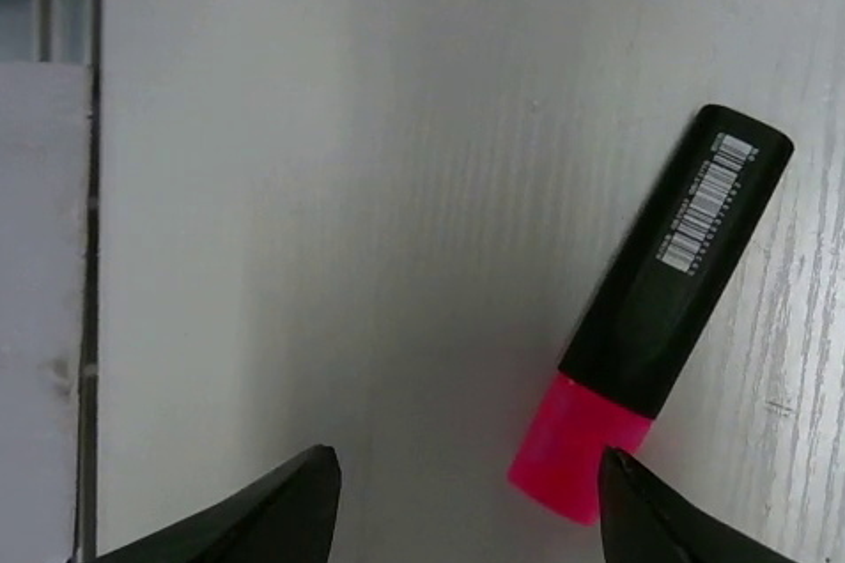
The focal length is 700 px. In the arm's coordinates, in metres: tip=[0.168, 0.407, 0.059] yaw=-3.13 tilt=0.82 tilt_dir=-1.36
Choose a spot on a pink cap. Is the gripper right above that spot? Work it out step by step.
Pink cap: at (578, 448)
Where the gripper would land: (505, 433)
Error right in the image ≈ 0.021 m
Error up in the image ≈ 0.000 m
Image right, in the arm's axes = (cos(yaw), sin(yaw)) = (cos(-3.13), sin(-3.13)) = (-1.000, -0.012)
Image up, in the arm's axes = (-sin(yaw), cos(yaw)) = (0.012, -1.000)
Move = error right * image right + error up * image up = 0.021 * (-1.000, -0.012) + 0.000 * (0.012, -1.000) = (-0.021, 0.000) m
Goal = tip + move = (0.168, 0.407) + (-0.021, 0.000) = (0.147, 0.407) m
Distance to move = sqrt((-0.021)^2 + 0.000^2) = 0.021 m
Lined up (within 0.02 m)? 0.021 >= 0.02, so no
